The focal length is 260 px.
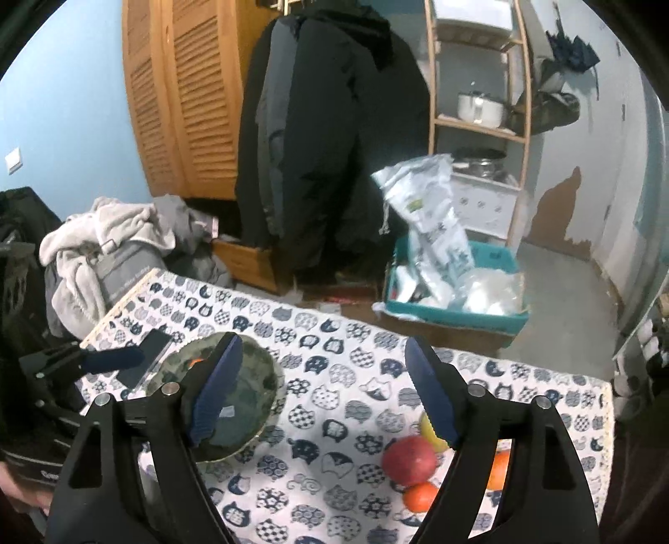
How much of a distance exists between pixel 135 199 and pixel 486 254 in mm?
1514

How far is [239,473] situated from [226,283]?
0.909 m

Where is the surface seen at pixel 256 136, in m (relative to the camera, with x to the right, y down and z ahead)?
(-0.177, -0.354, 0.599)

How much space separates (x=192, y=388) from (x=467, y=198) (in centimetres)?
76.2

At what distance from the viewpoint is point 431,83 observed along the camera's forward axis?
1.734ft

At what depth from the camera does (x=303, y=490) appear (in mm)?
244

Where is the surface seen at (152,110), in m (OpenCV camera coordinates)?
(-0.715, -0.673, 0.749)

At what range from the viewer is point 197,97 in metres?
0.652

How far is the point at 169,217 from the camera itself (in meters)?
0.805

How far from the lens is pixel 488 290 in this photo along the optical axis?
508mm

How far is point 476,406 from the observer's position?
6.4 cm

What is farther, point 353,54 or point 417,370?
point 353,54

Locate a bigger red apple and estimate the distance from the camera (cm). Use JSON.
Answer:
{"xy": [409, 459], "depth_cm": 22.9}

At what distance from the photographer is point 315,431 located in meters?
0.309

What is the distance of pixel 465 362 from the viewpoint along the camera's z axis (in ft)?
1.197

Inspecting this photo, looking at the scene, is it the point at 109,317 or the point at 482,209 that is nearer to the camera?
the point at 109,317

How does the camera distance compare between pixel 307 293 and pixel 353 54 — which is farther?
pixel 307 293

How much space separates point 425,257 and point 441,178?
20.4cm
